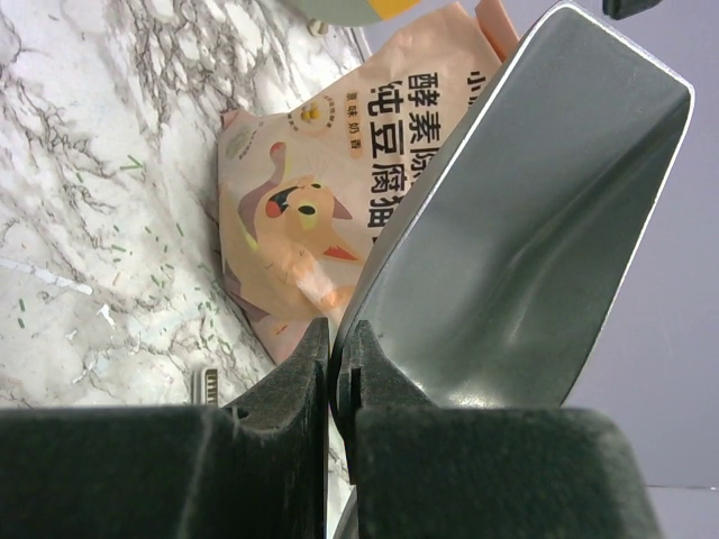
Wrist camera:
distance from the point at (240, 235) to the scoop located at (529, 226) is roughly 25.2 cm
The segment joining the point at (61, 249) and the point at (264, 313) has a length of 15.3 cm.
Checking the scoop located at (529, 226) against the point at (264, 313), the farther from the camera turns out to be the point at (264, 313).
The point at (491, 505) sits 3.0 cm from the camera.
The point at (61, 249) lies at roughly 29.1 cm from the camera.
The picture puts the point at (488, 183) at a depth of 13.4 cm.
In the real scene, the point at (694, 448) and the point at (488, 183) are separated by 82.4 cm, point to point.
